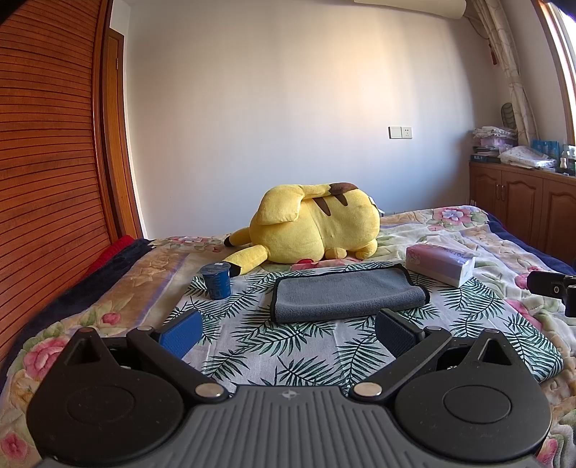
Prompt: Need to know how much deeper pixel x=319, y=55 is than the palm-leaf printed cloth located at x=288, y=346. [centimeters] Just the number.
Response: 101.6

Prompt: How much farther off is pixel x=172, y=198 than the floral bedspread located at x=119, y=288 in centimeters? Just the number.
Response: 114.2

Prompt: Under 140 cm from the camera, pixel x=301, y=264? Answer yes or no.
Response: yes

Prompt: Distance of pixel x=165, y=202 from the lens in centimeters? Just the number.
Response: 173.4

Prompt: Pixel x=156, y=276 — depth in centimeters? Just the number.
Response: 66.2

Prompt: Find the distance between pixel x=184, y=205 and the camera. [centimeters] Just the number.
Response: 174.4

Prompt: What's the depth to pixel x=105, y=218 in centimeters? Just the number.
Response: 75.6

